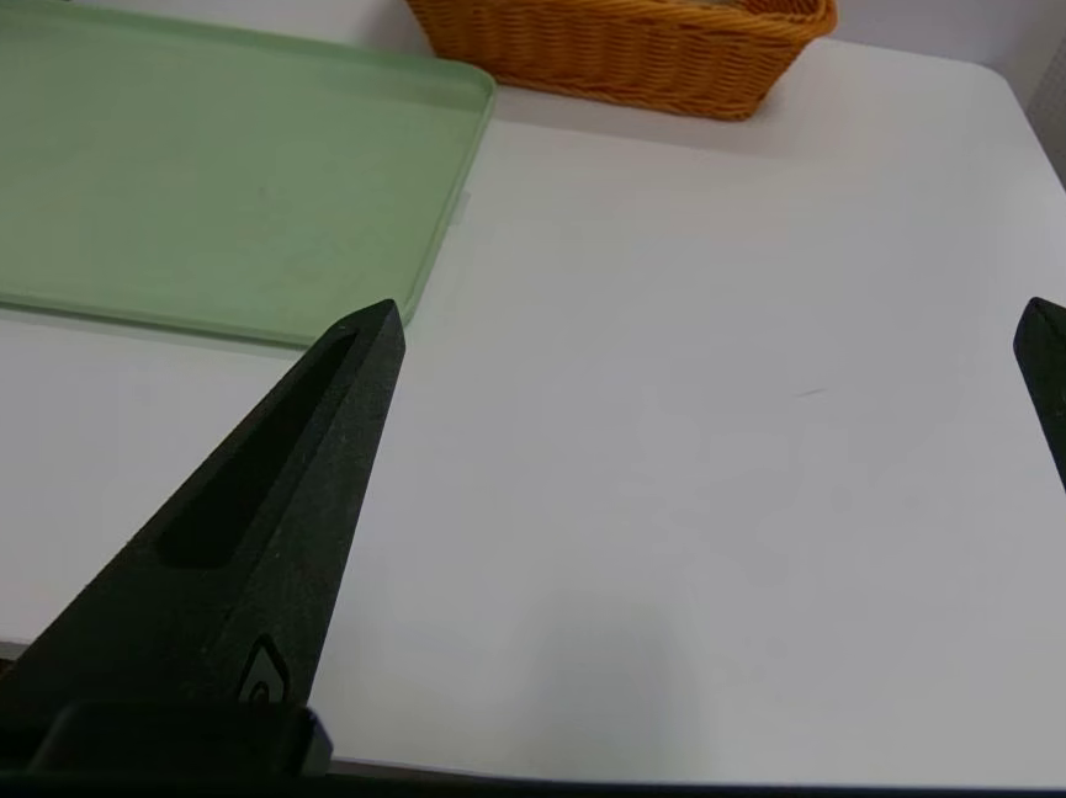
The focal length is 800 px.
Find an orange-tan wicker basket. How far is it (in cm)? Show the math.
Pixel: (656, 51)
Edge pixels: (415, 15), (836, 15)
Span in the image = 836 - 415 = 421 px
Real span ≈ 26.3 cm
Distance from the camera = focal length × real span / span in the image = 800 × 26.3 / 421 = 50.0 cm
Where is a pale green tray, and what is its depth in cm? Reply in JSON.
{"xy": [118, 165], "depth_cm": 43.2}
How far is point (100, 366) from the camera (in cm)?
34.4
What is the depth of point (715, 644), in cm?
29.7
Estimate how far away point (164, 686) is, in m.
0.060
